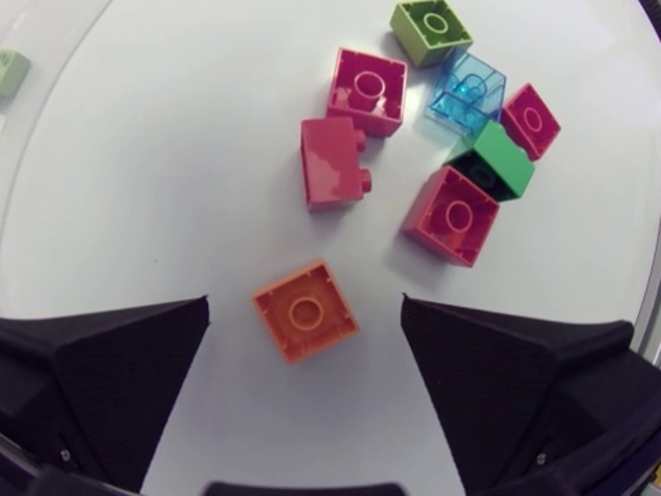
So how far is the surface at (81, 97) from the surface at (214, 141)?
a: 9.8 centimetres b: 5.9 centimetres
a: 9.8 centimetres
Depth estimate for the surface at (81, 97), please.
a: 3.8 centimetres b: 12.3 centimetres c: 22.2 centimetres d: 6.9 centimetres
b: 12.3 centimetres
Tell me the distance from the camera to the surface at (512, 280).
a: 64.5 centimetres b: 15.0 centimetres c: 31.1 centimetres
b: 15.0 centimetres
Is the surface at (380, 372) in excess of 10 centimetres from the lens?
a: Yes b: No
a: Yes
